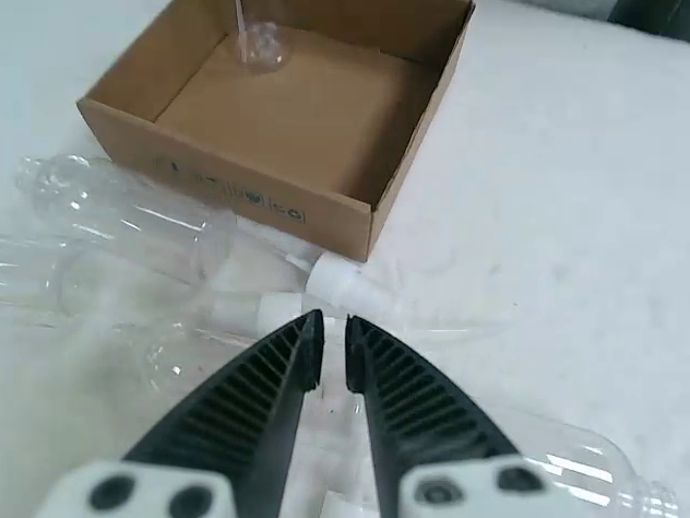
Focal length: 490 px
Say the depth of the cardboard box at (248, 198). In cm, please. Digits only.
26.8
Depth to the capped bottle at (259, 46), please. In cm, please. Digits only.
37.0
Need depth of pixel (195, 62) from the camera. In cm, please. Digits only.
35.0
what is distance of pixel (151, 234) to the camera
In cm, please. Digits only.
28.3
Looking at this photo, what's the depth of pixel (299, 227) (cm)? Digits only.
27.3
